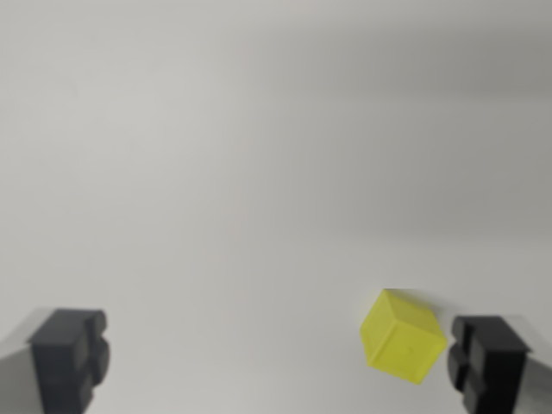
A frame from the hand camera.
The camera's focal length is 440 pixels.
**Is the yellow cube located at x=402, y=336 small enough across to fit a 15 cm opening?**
yep

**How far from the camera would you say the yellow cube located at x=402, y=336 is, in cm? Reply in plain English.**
The range from the camera to the yellow cube located at x=402, y=336 is 39.2 cm.

